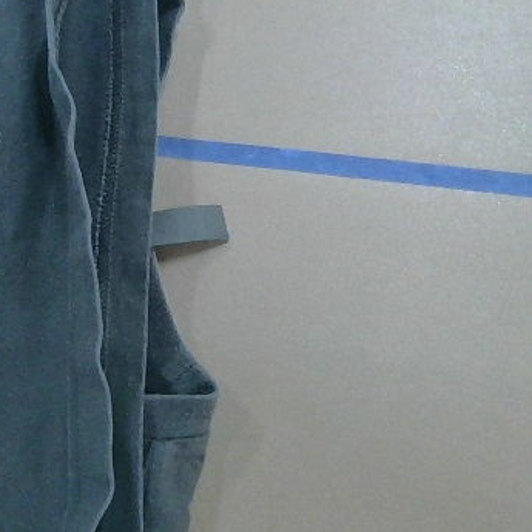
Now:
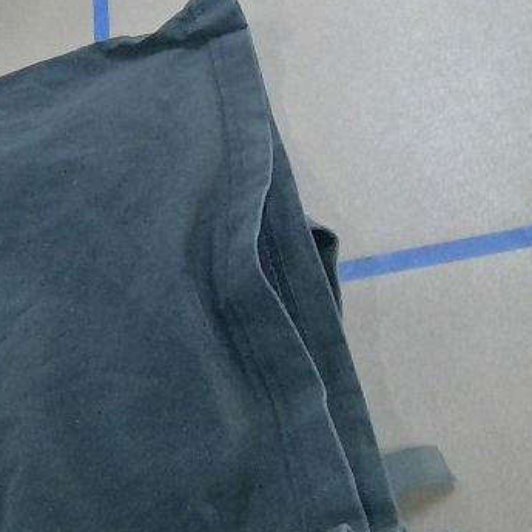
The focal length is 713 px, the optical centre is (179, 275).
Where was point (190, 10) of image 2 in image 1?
out of view
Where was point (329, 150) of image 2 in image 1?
[280, 21]
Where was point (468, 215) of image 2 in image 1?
[389, 135]
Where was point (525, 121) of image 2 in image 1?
[485, 54]
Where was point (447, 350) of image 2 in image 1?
[315, 264]
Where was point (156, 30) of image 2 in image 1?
out of view
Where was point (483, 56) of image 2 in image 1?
out of view
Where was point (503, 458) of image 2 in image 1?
[324, 379]
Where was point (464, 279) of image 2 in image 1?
[359, 199]
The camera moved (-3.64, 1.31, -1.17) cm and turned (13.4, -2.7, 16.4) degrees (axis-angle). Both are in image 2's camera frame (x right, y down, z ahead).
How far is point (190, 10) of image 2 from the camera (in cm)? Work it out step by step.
Match in image 1: out of view, so can't triangulate
Depth ≈ 41.2 cm
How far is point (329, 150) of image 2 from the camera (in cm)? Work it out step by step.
Match in image 1: (280, 21)
Lens distortion: small
Corrected for the turn = (280, 21) rotated by (-13.4, 2.7, -16.4) degrees = (258, 173)
Disparity in x = 258 - 329 = -71 px
Pixels from centre = 258 - 179 = 79 px
Depth = (focal length × move right - pixels from centre × move ahead) / disparity = (713 × (-3.64) - 79 × (-1.17)) / (-71) = (-2595.32 - (-92.43)) / (-71) = -2502.89 / (-71) = 35.3 cm
